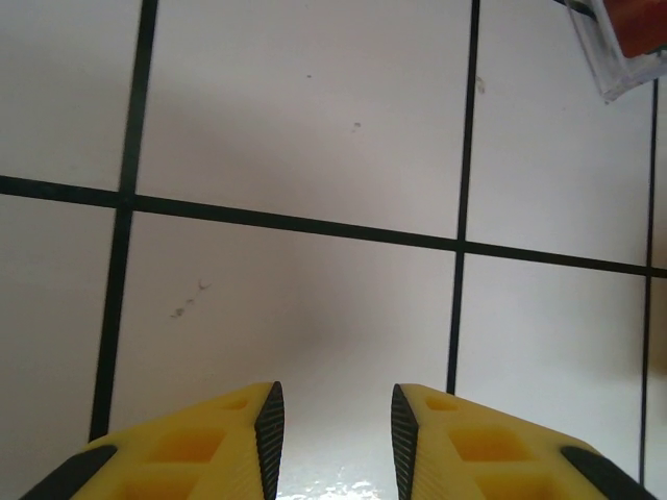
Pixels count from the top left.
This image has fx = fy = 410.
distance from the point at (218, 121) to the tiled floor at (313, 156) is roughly 27 mm
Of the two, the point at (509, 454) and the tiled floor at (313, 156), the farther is the tiled floor at (313, 156).
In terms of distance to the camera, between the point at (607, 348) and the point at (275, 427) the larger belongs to the point at (607, 348).
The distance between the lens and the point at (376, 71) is 125 mm.
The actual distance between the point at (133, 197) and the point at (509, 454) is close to 95 mm.
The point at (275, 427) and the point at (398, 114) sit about 96 mm from each other.
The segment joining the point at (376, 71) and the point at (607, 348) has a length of 138 mm.
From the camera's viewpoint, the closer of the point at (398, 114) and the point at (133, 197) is the point at (133, 197).
